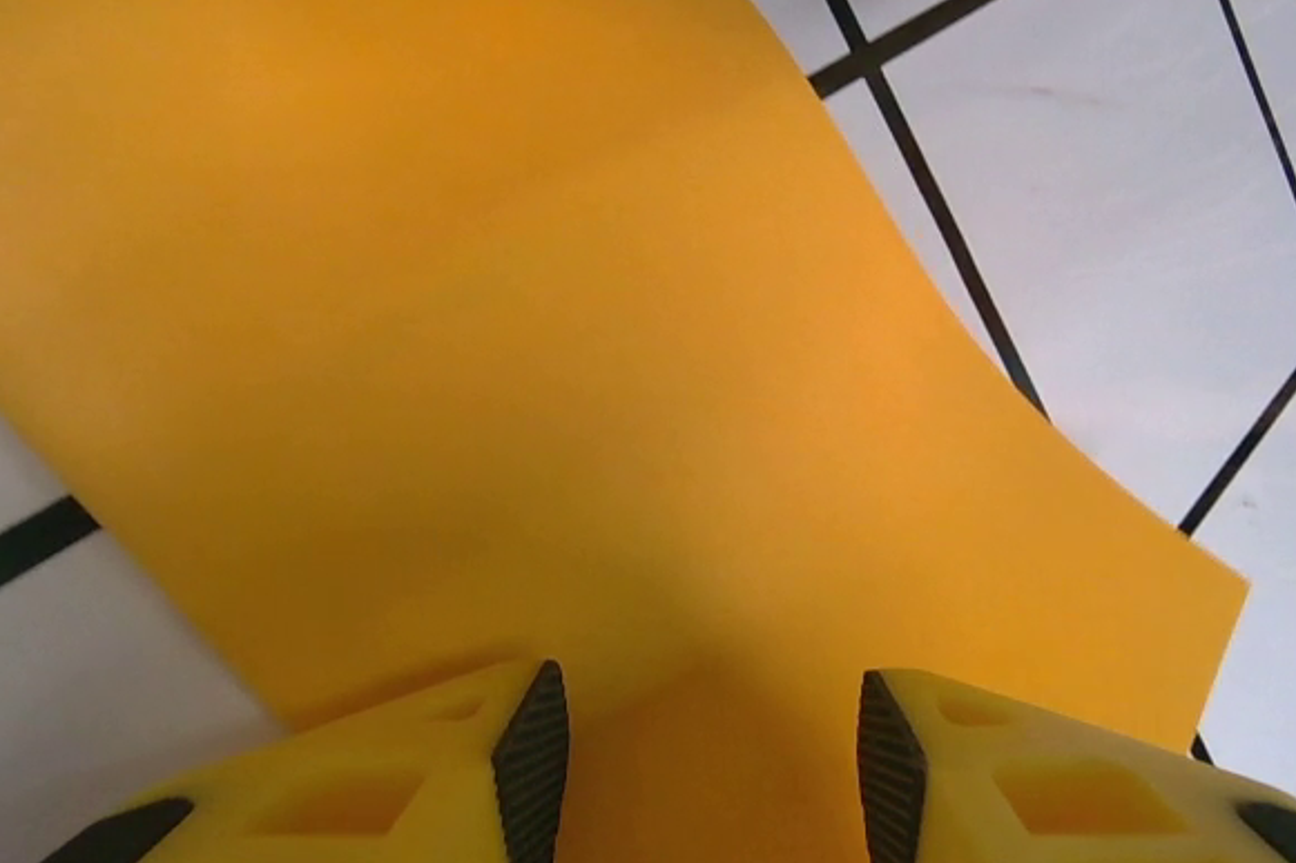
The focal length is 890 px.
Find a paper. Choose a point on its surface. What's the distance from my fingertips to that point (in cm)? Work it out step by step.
Where the fingertips would meet: pixel (714, 707), depth ≈ 9.4 cm
Paper: pixel (549, 293), depth ≈ 9.9 cm
Ahead = object depth - fingertip depth = 9.9 - 9.4 = 0.5 cm
Right of the fingertips ≈ -1.8 cm
Down from the fingertips ≈ -4.5 cm
Distance = √(ahead² + right² + down²) = √(0.5² + (-1.8)² + (-4.5)²) = 4.9 cm
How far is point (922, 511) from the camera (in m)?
0.126
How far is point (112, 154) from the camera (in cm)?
7.9
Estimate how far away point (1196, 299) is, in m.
0.166
